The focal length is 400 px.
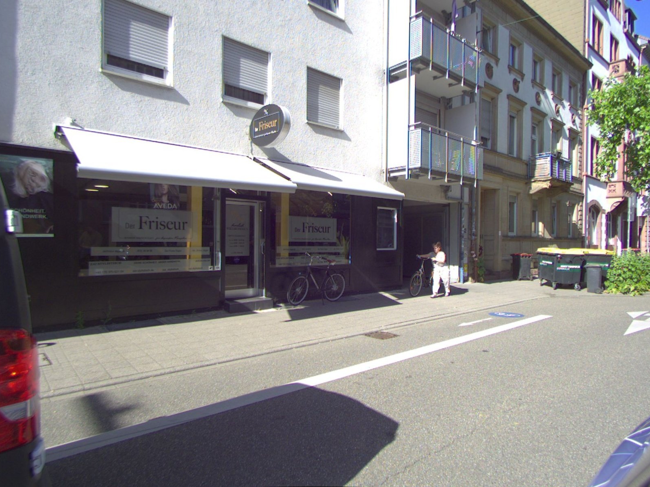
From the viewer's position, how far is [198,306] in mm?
7879

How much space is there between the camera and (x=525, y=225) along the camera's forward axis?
17.6 metres

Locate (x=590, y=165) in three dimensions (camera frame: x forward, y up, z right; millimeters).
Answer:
(23105, 4255, 14965)

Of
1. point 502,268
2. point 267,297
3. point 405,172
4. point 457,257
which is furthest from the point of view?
point 502,268

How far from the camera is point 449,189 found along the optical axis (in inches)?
530

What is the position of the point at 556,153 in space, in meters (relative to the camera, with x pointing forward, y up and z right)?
(17.25, 3.68, 9.75)

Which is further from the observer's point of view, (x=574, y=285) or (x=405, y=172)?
(x=574, y=285)

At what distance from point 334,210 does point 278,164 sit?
2571 millimetres

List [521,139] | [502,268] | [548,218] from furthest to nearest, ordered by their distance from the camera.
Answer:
[548,218] > [521,139] > [502,268]

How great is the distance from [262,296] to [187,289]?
1.76 meters

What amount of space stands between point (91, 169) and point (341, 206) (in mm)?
6688

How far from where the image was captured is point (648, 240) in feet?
106

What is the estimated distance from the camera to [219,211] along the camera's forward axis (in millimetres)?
8483

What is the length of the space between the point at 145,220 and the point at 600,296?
12.4 metres

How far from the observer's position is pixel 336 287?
9.76 meters

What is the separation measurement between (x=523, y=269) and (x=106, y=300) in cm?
1474

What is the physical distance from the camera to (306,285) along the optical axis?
31.1 feet

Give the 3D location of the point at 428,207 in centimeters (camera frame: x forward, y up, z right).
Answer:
(1550, 133, 394)

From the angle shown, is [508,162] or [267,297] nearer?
[267,297]

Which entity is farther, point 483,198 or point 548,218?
point 548,218

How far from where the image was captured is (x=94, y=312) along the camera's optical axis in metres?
6.65

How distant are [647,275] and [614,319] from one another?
22.3 feet

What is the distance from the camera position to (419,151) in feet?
34.7
